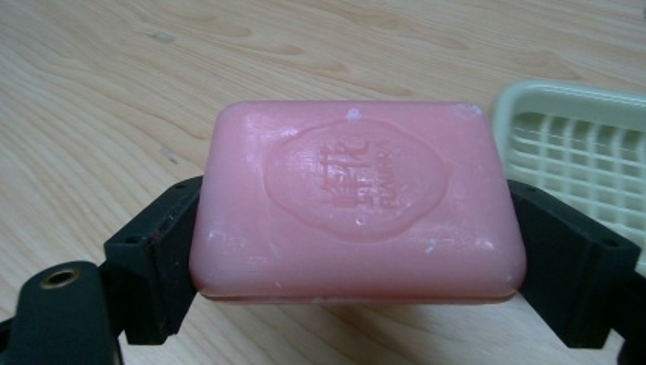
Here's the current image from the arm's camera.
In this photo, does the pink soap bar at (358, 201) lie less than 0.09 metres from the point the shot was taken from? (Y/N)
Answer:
Y
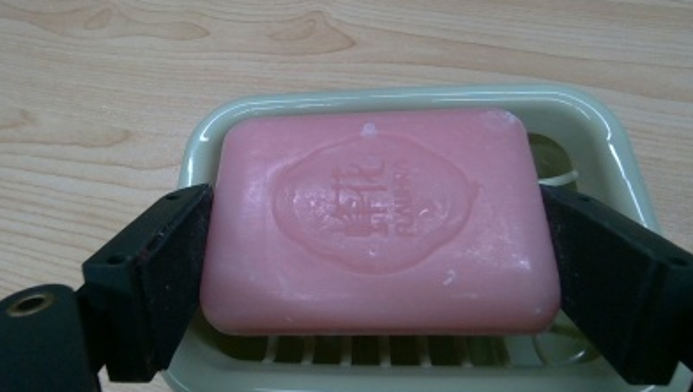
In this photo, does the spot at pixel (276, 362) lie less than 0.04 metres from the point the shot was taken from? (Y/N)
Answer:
N
